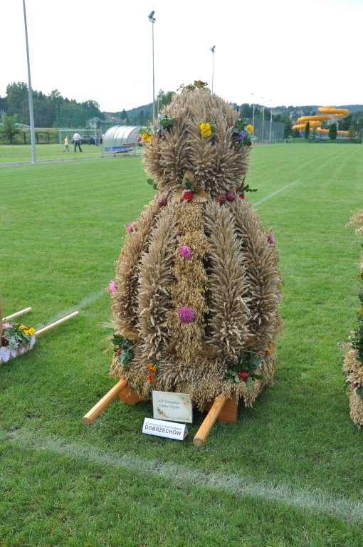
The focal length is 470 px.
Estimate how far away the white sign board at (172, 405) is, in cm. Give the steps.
Edge pixels: (152, 407), (192, 407)
Actual size ~ 29.2 cm
Size in pixels = 192 - 152 = 40 px
Depth = focal length * actual size / size in pixels = 470 * 29.2 / 40 = 343.1 cm
